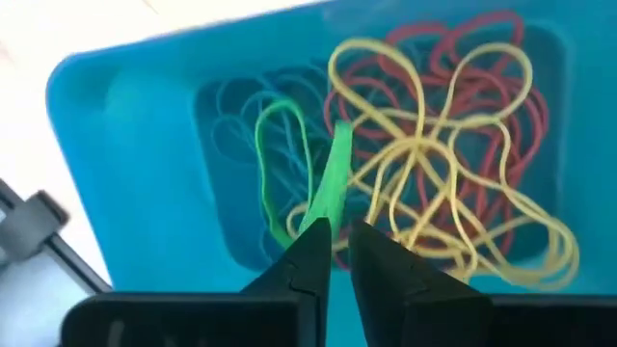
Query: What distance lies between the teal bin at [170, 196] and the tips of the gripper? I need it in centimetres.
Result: 8.3
